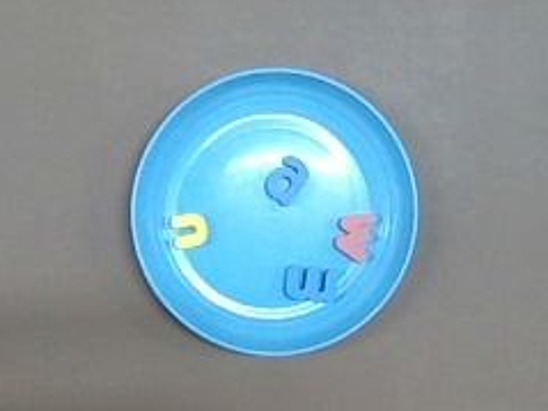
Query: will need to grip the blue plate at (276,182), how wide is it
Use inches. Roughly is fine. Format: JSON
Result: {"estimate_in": 8}
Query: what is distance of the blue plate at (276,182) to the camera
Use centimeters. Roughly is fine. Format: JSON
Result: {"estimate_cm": 63}
